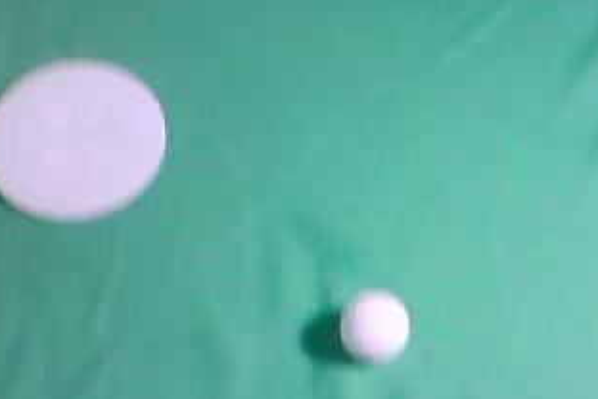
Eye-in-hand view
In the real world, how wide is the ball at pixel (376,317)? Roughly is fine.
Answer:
40mm
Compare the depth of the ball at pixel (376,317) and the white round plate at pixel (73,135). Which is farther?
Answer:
the white round plate
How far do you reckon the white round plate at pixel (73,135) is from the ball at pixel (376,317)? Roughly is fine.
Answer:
269mm
